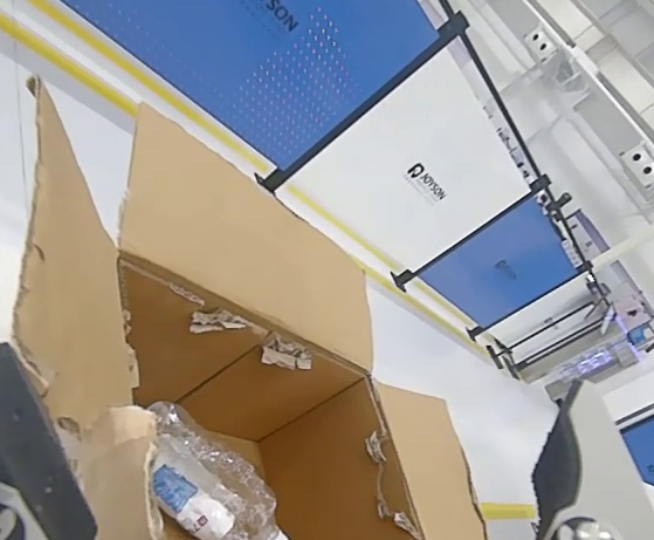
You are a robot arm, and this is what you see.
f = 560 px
more distant of the point at 604,342 / the point at 31,301 ... point at 604,342
the point at 531,431 behind the point at 400,101 (depth) (m) ... 1.95
camera range to the point at 470,69 (m) ... 2.86
nearer of the point at 456,341 and the point at 125,487 ... point at 125,487
point-to-point distance the point at 31,301–the point at 400,101 (m) ... 2.78
dist the point at 456,341 to the point at 604,342 (m) ... 2.17
